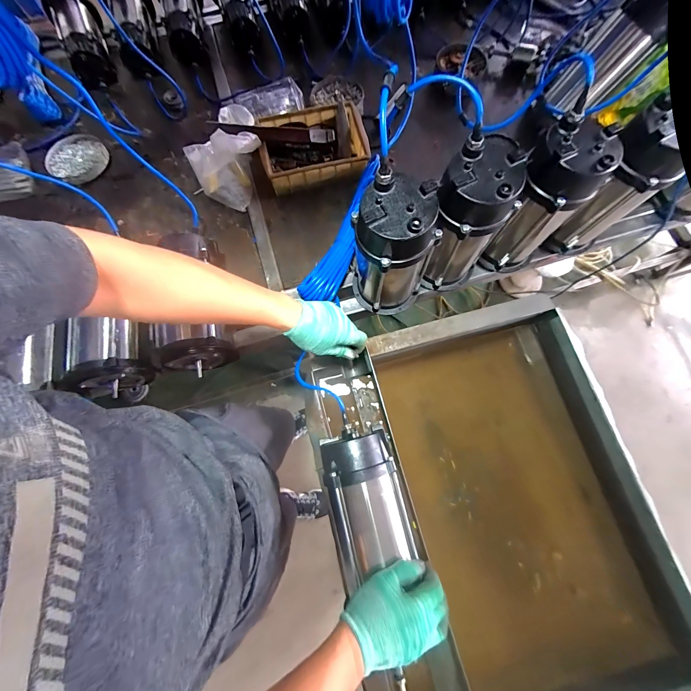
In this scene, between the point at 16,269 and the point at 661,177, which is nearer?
the point at 16,269

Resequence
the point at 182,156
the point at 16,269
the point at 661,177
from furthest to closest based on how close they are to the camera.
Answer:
the point at 182,156 → the point at 661,177 → the point at 16,269

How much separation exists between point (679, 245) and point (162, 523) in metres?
2.039

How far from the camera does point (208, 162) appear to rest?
64.1 cm

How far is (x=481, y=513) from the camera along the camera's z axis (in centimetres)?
71.1

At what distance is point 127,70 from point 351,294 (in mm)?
904

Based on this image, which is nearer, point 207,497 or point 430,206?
point 207,497

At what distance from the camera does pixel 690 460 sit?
4.334 feet

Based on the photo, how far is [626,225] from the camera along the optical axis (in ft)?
2.161

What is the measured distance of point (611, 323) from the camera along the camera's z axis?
56.71 inches

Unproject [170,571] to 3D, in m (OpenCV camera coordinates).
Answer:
(-0.149, 0.192, 0.248)

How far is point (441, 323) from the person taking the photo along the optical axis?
630mm

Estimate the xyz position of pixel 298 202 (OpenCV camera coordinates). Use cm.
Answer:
(-11.6, -35.2, 71.8)

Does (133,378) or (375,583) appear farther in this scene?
(133,378)

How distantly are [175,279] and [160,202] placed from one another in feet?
1.705

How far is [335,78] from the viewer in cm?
75.0

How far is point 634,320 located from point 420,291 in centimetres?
142.2

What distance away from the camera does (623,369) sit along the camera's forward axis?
138.6cm

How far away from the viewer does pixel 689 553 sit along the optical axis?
124.6cm

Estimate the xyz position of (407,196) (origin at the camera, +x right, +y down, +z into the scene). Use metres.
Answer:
(0.087, -0.209, 0.408)

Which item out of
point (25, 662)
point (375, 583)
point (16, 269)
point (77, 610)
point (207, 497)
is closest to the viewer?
point (25, 662)

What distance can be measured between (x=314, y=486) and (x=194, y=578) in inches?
40.33

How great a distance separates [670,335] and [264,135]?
187.4cm
